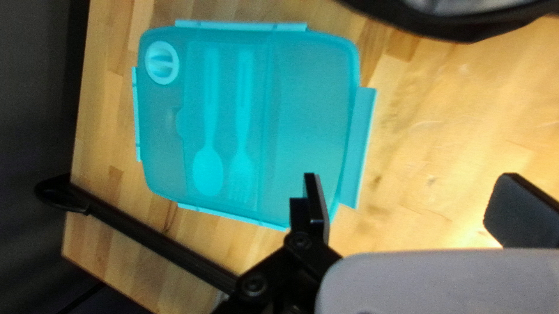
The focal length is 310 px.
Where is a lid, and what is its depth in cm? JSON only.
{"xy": [302, 105], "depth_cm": 26.0}
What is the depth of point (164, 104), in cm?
30.5
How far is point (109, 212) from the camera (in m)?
0.47
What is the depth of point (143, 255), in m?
0.49
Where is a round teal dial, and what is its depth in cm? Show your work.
Pixel: (162, 62)
Edges: (161, 41), (161, 84)
Size in pixels = 84 − 41 = 43 px
Actual size ≈ 3.9 cm
Distance = focal length × actual size / size in pixels = 310 × 3.9 / 43 = 28.1 cm
